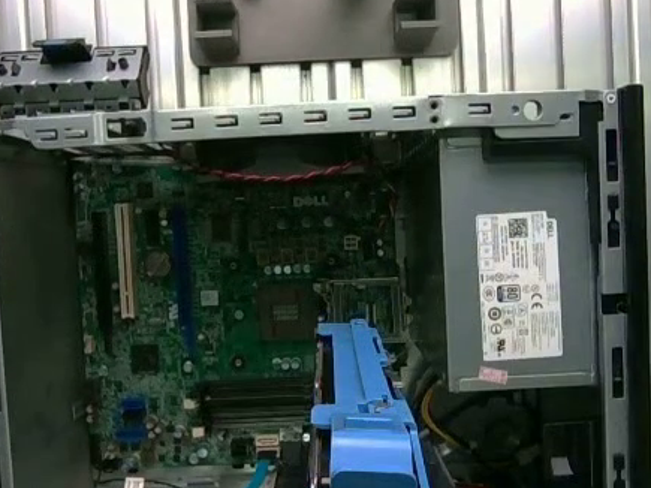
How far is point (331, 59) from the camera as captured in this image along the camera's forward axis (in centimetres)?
45.7

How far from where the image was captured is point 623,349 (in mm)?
303

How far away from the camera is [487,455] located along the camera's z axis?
1.502 ft

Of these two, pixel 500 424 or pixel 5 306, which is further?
pixel 500 424

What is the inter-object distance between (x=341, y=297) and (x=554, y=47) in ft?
0.851

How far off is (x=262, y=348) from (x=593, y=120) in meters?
0.281

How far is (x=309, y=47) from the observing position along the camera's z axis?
45.7 centimetres

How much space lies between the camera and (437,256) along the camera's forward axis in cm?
32.6

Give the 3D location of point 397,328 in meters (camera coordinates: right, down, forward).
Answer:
(0.052, 0.062, 0.433)

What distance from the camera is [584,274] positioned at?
0.310m

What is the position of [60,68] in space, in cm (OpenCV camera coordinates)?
(-15.1, -10.0, 33.5)

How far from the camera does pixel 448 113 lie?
0.960ft

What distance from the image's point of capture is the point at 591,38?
0.464m

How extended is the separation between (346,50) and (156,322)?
0.838 feet

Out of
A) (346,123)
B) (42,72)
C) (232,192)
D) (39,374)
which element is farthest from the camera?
(232,192)

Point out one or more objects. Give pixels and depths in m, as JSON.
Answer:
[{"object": "white sticker", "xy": [515, 279], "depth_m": 0.311}]

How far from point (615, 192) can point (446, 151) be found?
0.088m

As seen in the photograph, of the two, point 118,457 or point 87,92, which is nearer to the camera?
point 87,92
